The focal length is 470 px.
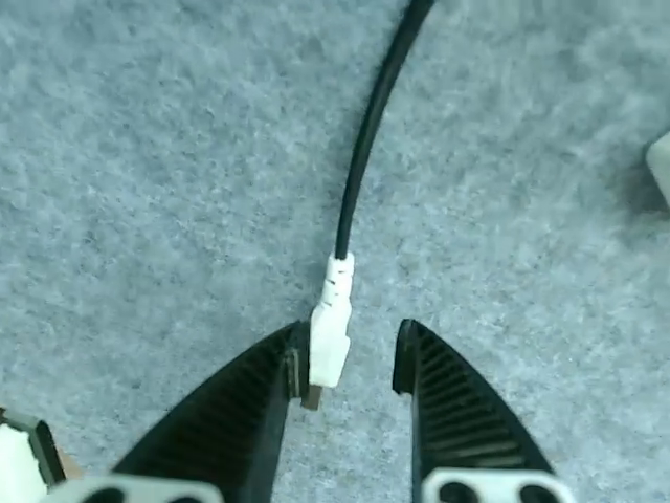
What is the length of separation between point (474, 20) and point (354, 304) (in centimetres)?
9.0

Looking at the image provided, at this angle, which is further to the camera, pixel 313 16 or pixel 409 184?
pixel 409 184

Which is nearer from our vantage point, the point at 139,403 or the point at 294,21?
the point at 294,21

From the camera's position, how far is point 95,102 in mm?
127

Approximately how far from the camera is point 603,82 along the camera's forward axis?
0.126 meters

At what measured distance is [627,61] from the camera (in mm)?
123

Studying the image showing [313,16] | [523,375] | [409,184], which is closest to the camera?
[313,16]

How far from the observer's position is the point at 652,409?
18.3cm

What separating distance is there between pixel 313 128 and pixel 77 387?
5.12 inches

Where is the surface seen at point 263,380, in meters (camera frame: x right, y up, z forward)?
(-0.018, -0.027, 0.100)

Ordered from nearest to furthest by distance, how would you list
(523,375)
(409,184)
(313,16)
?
(313,16) → (409,184) → (523,375)

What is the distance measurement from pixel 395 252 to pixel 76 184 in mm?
96

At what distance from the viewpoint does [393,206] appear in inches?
5.57

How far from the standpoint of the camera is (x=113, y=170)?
0.136 metres

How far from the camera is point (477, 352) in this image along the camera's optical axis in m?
0.168

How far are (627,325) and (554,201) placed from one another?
0.057m

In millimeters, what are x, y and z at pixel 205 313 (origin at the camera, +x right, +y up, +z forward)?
(-48, -21, 159)

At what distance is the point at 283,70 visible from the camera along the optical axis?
12.3 centimetres

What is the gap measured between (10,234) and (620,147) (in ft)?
0.597

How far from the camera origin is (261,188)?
0.454 feet

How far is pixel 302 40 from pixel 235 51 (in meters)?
0.017

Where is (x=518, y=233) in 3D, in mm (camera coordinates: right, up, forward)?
(53, 6, 146)
